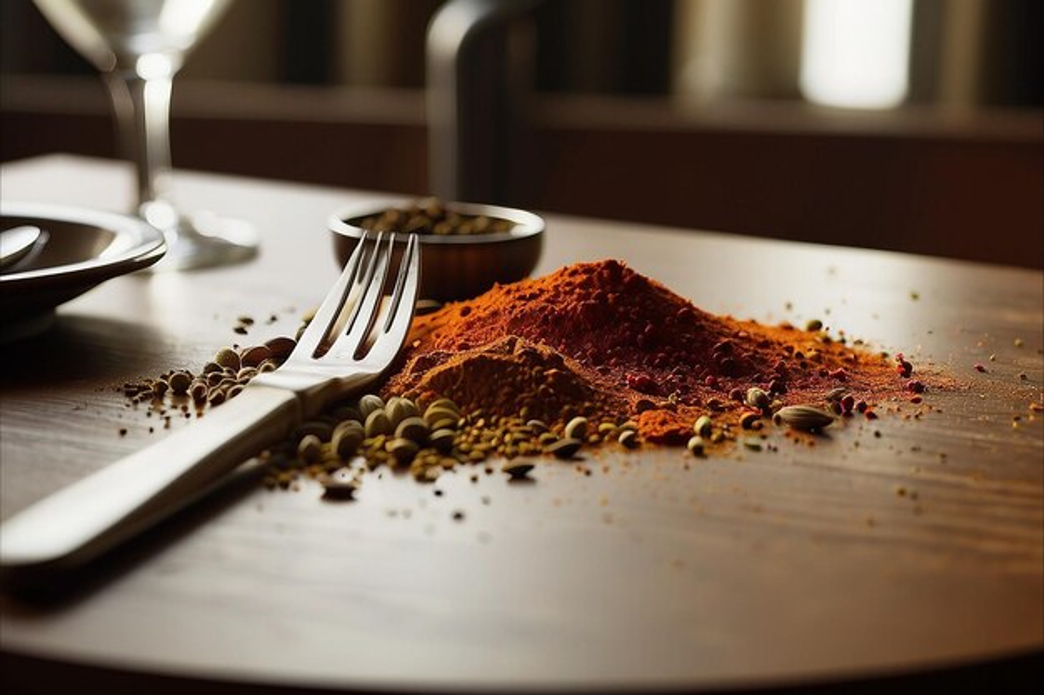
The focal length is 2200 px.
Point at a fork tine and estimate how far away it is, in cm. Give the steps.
Location: (334, 300)
Opposite edges: (302, 355), (371, 235)
Apparent span = √((371 − 302)² + (355 − 235)²) = 138 px
Actual span ≈ 3.8 cm
Depth = focal length × actual span / apparent span = 2200 × 3.8 / 138 = 60.6 cm
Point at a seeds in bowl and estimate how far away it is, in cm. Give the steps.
Location: (434, 220)
Opposite edges: (359, 220), (514, 224)
Apparent span = √((514 − 359)² + (224 − 220)²) = 155 px
Actual span ≈ 5.1 cm
Depth = focal length × actual span / apparent span = 2200 × 5.1 / 155 = 72.4 cm
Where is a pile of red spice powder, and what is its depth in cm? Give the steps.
Location: (629, 355)
Opposite edges: (409, 340), (919, 385)
Apparent span = √((919 − 409)² + (385 − 340)²) = 512 px
Actual span ≈ 14.1 cm
Depth = focal length × actual span / apparent span = 2200 × 14.1 / 512 = 60.6 cm
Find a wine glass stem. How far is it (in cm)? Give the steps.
Location: (144, 129)
Opposite edges: (134, 72), (155, 200)
Apparent span = √((155 − 134)² + (200 − 72)²) = 130 px
Actual span ≈ 4.8 cm
Depth = focal length × actual span / apparent span = 2200 × 4.8 / 130 = 81.2 cm
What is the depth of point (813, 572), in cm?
47.9
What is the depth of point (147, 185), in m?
0.80
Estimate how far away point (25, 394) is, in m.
0.58
